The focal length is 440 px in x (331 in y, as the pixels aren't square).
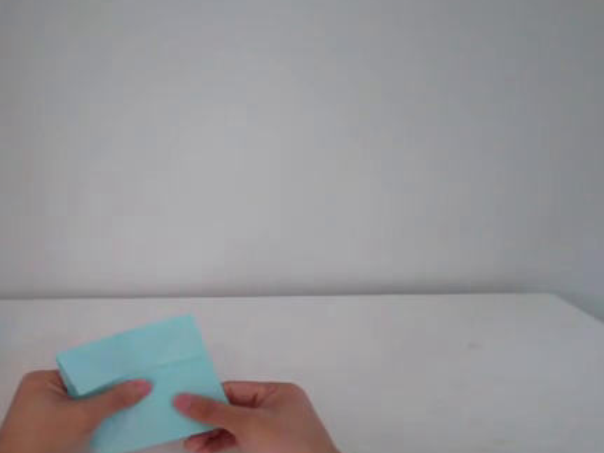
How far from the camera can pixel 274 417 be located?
0.882ft

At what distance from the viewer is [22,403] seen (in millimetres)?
224

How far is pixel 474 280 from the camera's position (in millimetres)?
635

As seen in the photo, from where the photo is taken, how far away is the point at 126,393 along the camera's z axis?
0.266m

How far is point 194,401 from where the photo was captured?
28.2 centimetres

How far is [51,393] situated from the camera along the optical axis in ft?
0.759

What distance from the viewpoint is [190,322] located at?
0.309m

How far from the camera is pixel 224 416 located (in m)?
0.273
